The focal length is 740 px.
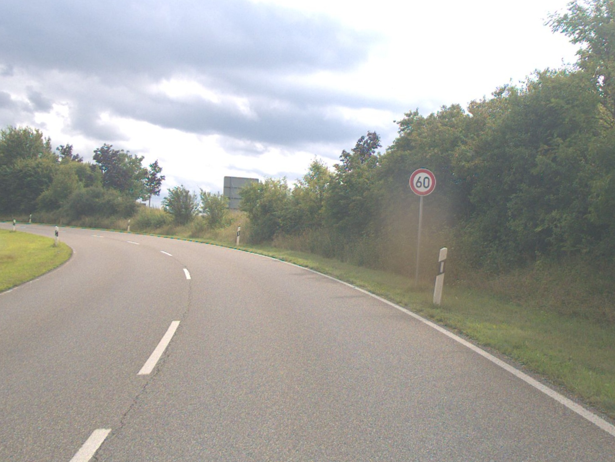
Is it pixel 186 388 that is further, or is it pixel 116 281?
pixel 116 281

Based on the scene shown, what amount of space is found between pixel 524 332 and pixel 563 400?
4.09 metres

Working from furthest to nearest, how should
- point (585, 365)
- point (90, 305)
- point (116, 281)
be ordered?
point (116, 281)
point (90, 305)
point (585, 365)

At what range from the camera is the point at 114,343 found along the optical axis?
9.38m

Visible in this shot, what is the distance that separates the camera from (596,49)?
1609 centimetres

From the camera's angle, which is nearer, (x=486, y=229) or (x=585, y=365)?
(x=585, y=365)

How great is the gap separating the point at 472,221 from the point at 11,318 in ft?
45.4

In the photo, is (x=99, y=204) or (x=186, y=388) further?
(x=99, y=204)

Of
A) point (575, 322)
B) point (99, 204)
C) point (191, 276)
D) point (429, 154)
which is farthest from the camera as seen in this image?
point (99, 204)

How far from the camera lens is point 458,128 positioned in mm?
21417

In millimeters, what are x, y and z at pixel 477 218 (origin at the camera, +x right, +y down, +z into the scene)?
(4846, -333, 21011)

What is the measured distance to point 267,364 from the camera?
314 inches

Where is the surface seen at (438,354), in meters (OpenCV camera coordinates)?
(1.51, 1.35, 8.51)

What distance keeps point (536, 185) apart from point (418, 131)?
209 inches

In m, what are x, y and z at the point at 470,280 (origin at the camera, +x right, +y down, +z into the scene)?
(3.92, 1.14, 17.68)

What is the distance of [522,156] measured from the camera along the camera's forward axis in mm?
17286

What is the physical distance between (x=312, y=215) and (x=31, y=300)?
2455 cm

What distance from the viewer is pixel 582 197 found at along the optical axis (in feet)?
48.8

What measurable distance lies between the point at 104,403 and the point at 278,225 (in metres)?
34.8

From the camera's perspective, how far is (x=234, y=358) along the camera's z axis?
8.23m

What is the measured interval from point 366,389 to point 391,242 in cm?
1839

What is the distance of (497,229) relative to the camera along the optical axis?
2042 cm

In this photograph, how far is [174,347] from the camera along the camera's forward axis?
9021mm
